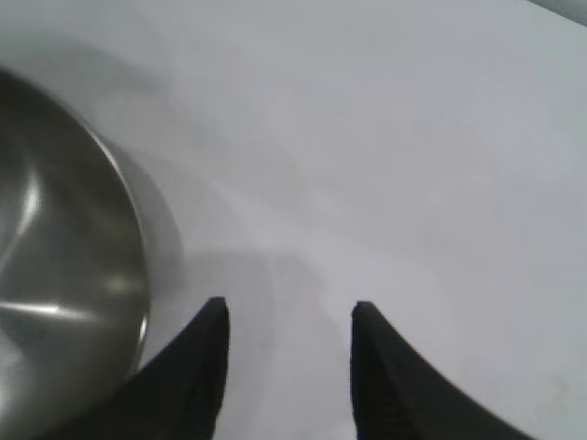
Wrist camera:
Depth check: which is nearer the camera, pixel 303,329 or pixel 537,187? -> It looks like pixel 303,329 is nearer.
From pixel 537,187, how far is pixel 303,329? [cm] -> It comes to 12.9 centimetres.
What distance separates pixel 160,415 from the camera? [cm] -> Close to 7.1 centimetres.
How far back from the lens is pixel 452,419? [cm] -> Pixel 452,419 sits about 7.4 centimetres away.
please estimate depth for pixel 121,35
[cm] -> It's 22.9 centimetres away.
